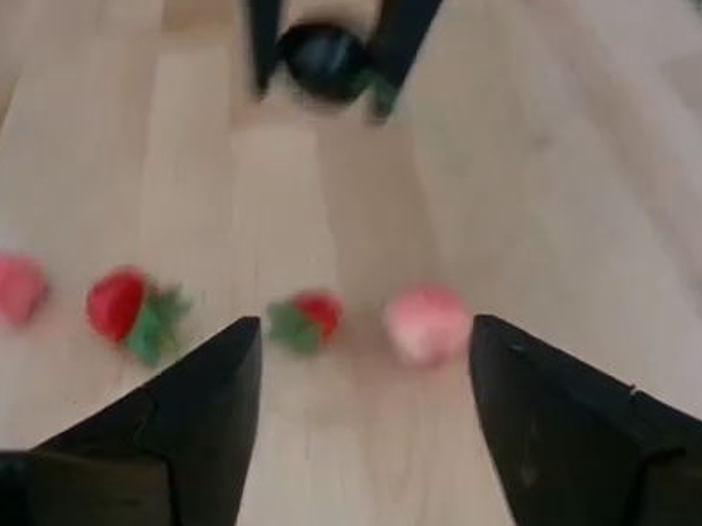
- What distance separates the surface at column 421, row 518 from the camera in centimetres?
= 19.7
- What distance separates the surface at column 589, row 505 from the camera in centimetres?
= 6.7
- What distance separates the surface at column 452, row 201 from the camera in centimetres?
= 27.7
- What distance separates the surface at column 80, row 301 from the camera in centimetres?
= 25.6
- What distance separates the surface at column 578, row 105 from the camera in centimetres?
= 31.0
